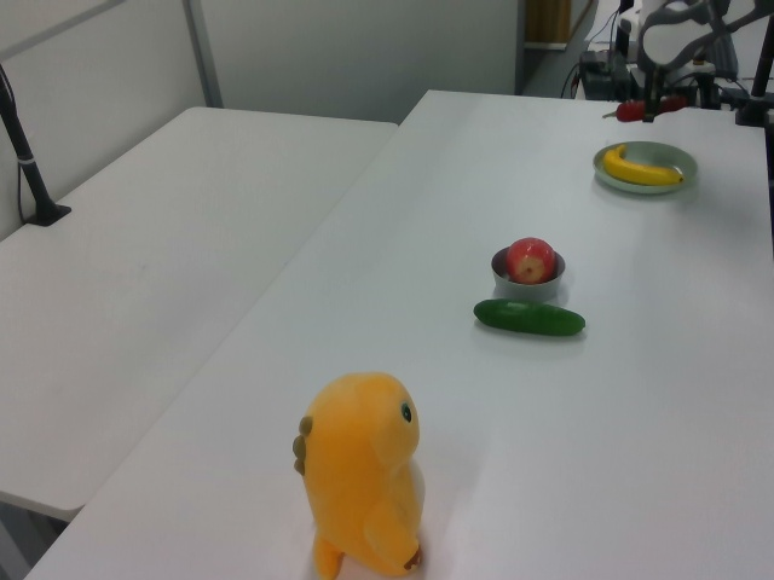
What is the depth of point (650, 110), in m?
1.455
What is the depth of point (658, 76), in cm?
139.9
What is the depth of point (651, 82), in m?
1.412
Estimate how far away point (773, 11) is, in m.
1.055
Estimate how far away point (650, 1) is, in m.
1.279
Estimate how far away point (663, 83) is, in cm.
143.0
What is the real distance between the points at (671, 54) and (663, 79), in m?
0.237
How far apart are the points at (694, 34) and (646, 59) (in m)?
0.232
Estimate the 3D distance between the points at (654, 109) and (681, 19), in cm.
30.9
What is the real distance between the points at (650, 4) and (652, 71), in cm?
14.7
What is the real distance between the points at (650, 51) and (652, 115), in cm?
27.9
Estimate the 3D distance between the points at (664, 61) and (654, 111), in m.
0.247
